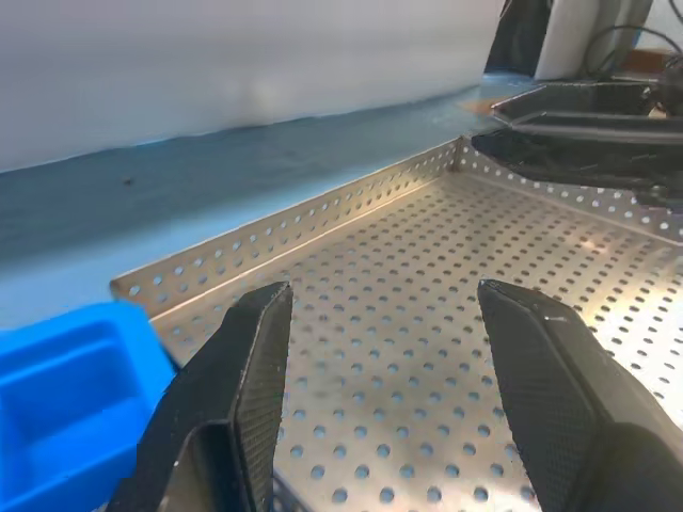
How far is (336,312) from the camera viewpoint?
28.3 cm

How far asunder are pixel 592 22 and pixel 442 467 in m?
1.080

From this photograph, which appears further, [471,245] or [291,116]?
[291,116]

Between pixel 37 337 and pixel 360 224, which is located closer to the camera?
pixel 37 337

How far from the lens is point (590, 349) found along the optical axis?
0.070m

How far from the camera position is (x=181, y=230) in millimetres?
363

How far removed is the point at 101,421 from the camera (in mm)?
195

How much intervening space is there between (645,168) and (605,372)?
0.122 meters

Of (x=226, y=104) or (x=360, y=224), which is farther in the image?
(x=226, y=104)

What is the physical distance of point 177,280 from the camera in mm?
281

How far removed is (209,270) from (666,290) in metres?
0.333

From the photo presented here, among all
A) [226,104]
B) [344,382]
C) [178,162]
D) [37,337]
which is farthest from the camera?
[226,104]

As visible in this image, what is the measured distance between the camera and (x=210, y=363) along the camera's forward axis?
2.73 inches

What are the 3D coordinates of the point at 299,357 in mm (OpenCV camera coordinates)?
(-24, 59, 249)

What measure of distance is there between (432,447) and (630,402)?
0.156 meters

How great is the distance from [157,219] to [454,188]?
30.0 cm

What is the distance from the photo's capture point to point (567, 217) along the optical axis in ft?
1.297

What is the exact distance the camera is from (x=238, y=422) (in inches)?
2.38

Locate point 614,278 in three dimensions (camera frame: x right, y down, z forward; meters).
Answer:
(0.209, 0.015, 0.315)

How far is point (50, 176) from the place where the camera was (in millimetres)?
461

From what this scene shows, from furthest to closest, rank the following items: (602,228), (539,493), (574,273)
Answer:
(602,228) > (574,273) > (539,493)

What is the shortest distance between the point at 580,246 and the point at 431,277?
0.142 meters

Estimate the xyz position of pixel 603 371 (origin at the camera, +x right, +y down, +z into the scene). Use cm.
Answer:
(4.2, 1.8, 6.6)
